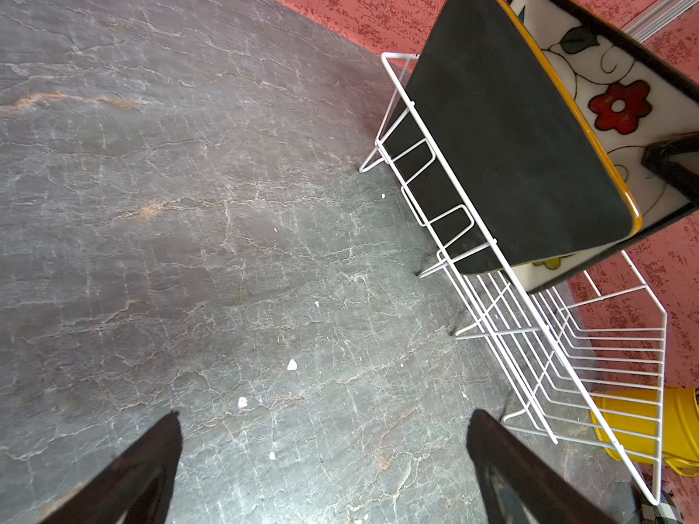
* **axial distance tip to the rack at [565, 363] (centimetres):** 13.2
* **sideways move to the rack at [565, 363] (centimetres; count right as positive):** 21.7
